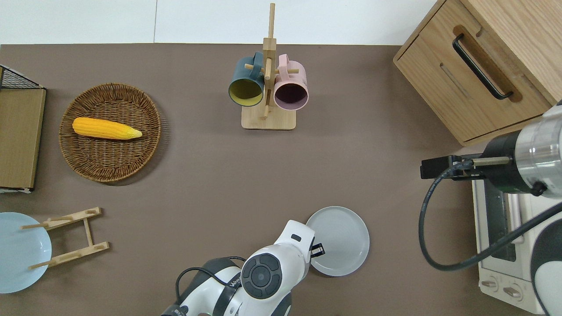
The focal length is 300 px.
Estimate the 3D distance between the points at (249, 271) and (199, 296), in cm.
11.1
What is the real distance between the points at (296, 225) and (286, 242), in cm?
4.2
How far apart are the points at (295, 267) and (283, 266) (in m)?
0.046
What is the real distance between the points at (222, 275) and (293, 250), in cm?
14.1
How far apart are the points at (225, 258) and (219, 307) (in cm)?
9.2
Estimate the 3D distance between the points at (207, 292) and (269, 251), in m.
0.137
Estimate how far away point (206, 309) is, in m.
0.548
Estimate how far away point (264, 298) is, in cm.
48.3
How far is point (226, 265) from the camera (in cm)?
58.1
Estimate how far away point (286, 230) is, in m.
0.644
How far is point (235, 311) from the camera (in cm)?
52.4
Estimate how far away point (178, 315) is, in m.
0.487
